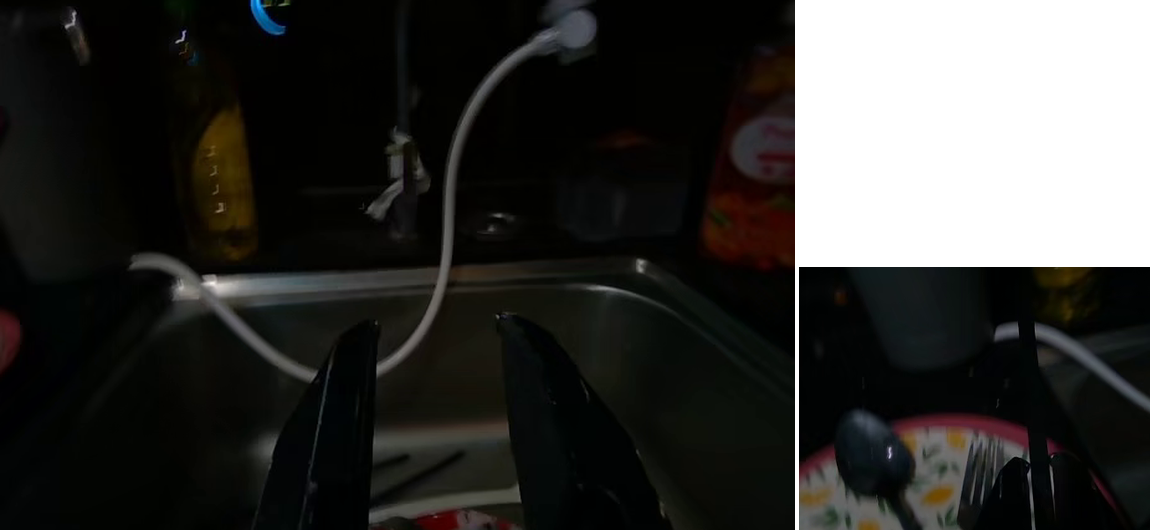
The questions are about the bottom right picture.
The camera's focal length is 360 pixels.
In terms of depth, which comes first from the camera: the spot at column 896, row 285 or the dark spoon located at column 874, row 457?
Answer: The dark spoon located at column 874, row 457 is closer to the camera.
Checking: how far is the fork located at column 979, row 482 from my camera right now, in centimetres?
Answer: It's about 20.3 cm away.
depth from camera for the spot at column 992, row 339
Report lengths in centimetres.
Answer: The camera is 34.2 cm from the spot at column 992, row 339.
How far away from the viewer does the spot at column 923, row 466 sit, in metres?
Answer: Around 0.218 m.
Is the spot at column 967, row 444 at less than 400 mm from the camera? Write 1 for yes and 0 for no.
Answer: 1
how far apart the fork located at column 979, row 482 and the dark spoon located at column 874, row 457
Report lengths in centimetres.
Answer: About 6.3 cm apart.
